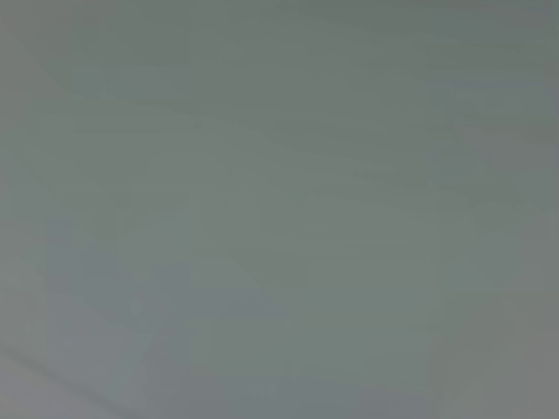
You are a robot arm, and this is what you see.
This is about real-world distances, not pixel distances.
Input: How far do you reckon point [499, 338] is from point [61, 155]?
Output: 194 millimetres
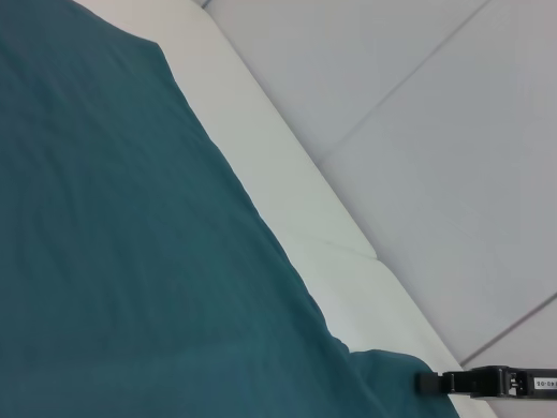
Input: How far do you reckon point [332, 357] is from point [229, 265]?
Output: 112 millimetres
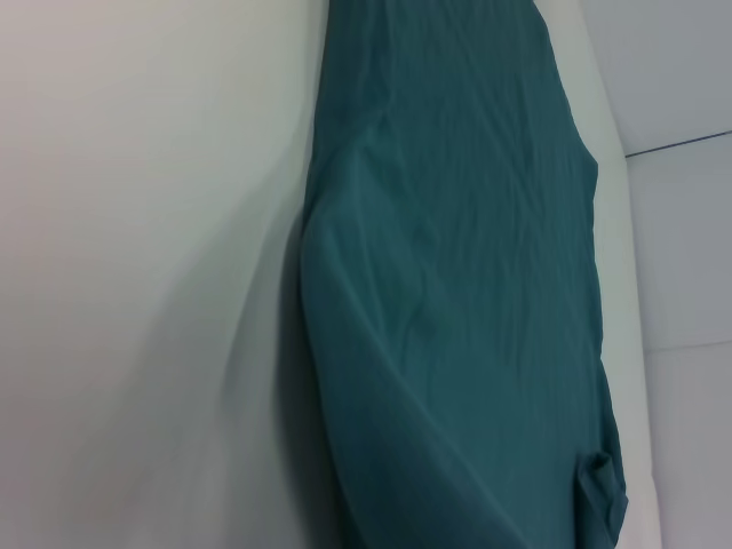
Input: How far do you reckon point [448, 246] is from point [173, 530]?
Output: 229 millimetres
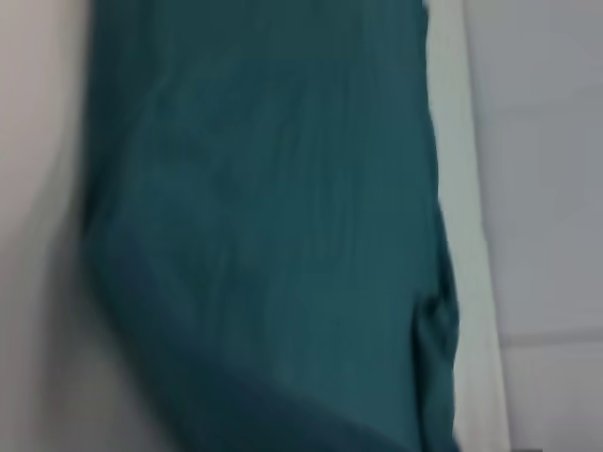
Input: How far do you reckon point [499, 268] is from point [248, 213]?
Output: 732 millimetres
